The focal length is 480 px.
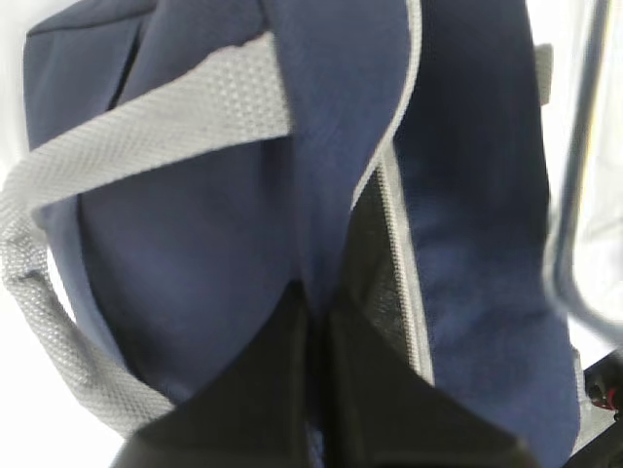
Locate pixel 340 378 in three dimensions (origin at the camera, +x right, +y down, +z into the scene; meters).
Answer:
(0.005, 0.026, 0.077)

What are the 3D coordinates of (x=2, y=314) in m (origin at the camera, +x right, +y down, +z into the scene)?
(-0.183, 0.057, 0.287)

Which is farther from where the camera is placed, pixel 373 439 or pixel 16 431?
pixel 16 431

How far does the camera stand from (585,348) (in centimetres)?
48.6

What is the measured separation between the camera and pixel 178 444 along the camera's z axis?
0.177 ft

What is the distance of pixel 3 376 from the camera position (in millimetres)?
292

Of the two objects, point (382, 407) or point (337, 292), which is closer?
point (382, 407)

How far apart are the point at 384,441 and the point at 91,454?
0.34m

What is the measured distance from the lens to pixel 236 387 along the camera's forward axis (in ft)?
0.23

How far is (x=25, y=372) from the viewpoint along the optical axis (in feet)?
0.97

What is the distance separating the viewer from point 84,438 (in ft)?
1.05

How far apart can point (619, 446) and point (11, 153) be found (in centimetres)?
58.4

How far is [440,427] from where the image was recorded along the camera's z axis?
6.1 cm

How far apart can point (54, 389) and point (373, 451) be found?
1.034 feet

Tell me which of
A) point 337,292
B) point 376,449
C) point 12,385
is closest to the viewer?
point 376,449

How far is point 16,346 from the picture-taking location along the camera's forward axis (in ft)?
0.96

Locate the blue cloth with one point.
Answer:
(321, 147)

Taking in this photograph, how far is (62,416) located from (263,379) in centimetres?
29.9
